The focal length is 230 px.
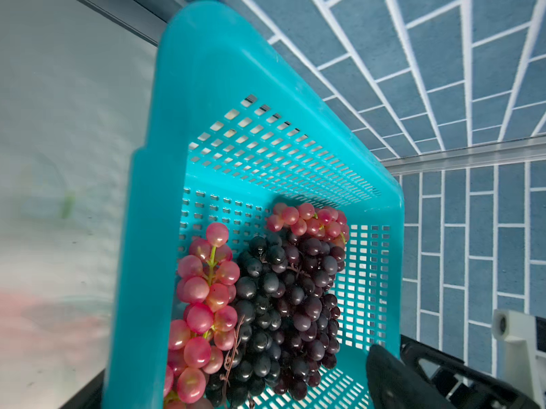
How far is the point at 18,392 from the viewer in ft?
0.348

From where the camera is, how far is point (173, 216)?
0.248 ft

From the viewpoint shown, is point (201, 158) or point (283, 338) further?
point (283, 338)

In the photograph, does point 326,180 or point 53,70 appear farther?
point 326,180

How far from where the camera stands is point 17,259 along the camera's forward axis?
111 mm

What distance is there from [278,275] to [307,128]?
0.467ft

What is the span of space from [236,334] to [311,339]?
10.3cm

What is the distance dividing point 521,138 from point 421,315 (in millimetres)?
382

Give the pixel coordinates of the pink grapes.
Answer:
(206, 290)

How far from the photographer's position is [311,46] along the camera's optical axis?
22.6 centimetres

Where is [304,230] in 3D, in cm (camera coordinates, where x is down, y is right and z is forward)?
(2.9, 3.5, 26.6)

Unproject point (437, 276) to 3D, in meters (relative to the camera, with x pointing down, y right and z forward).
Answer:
(0.157, 0.373, 0.548)

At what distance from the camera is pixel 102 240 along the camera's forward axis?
0.462ft

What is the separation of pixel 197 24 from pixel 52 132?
11.1 cm

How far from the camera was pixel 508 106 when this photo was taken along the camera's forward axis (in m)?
0.354

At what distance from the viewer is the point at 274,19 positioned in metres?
0.194

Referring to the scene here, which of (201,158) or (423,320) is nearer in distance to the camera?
(201,158)

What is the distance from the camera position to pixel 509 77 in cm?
29.1
